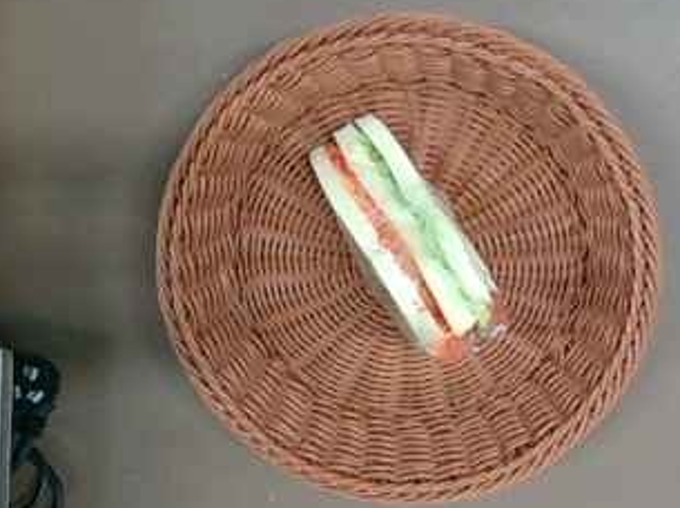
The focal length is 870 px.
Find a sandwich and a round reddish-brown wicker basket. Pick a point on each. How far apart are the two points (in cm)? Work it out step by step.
Sandwich: pixel (402, 237), depth ≈ 45.7 cm
Round reddish-brown wicker basket: pixel (230, 333), depth ≈ 54.5 cm
Gap in the image plane ≈ 12.2 cm
Depth gap = 54.5 - 45.7 = 8.8 cm
Straight-line distance = √(gap in the image plane² + depth gap²) = √(12.2² + 8.8²) = 15.0 cm
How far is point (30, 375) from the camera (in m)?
0.558
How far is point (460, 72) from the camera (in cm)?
49.3
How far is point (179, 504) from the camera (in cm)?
61.2
